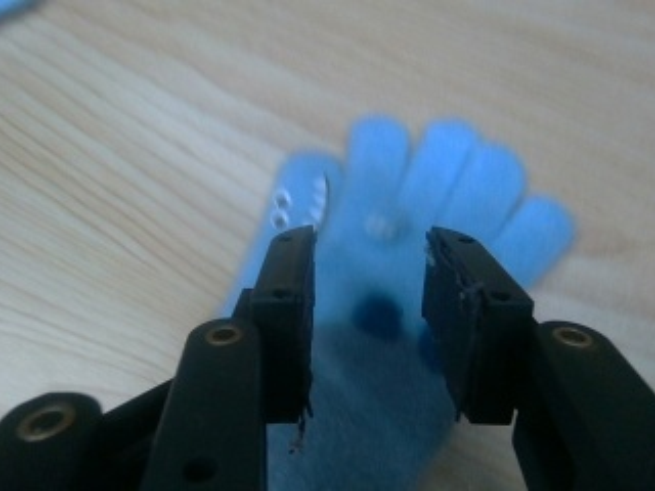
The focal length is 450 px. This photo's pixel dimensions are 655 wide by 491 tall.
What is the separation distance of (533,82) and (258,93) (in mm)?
101

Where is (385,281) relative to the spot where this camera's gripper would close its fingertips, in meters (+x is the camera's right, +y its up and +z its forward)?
(0.008, -0.004, 0.011)

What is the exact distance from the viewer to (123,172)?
148 millimetres

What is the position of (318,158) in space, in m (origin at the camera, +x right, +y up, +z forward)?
(-0.003, 0.028, 0.145)

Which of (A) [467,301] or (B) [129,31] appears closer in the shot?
(A) [467,301]

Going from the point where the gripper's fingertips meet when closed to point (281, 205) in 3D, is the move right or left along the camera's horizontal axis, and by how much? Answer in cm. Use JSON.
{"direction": "left", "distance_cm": 2.3}

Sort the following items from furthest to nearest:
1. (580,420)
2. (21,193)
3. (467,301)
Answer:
(21,193) → (467,301) → (580,420)

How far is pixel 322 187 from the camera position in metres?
0.139

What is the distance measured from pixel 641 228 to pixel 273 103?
12.9 centimetres

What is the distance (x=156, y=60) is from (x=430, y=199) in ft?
0.377

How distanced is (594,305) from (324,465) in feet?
0.306

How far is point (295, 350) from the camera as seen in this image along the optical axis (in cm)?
7.6

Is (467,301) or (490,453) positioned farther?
(490,453)

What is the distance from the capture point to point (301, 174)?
141 millimetres

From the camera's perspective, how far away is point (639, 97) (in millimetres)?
161

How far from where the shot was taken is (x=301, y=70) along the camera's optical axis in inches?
6.48

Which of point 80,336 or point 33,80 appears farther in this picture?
point 33,80

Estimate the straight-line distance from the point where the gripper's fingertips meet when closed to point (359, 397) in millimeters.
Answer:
32

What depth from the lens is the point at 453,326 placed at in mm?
83

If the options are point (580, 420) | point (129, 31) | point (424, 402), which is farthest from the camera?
point (129, 31)

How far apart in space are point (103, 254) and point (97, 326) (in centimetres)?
2.2

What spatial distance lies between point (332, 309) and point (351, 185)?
0.041 meters

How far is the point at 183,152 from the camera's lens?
5.96 inches

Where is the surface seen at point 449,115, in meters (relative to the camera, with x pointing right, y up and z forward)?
(0.043, 0.046, 0.157)

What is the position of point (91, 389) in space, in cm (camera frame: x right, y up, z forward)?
(-6.6, -4.0, 12.3)

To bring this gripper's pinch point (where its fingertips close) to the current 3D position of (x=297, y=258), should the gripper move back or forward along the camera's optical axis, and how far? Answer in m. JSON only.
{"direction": "back", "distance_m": 0.023}

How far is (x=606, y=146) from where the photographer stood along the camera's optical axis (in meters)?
0.153
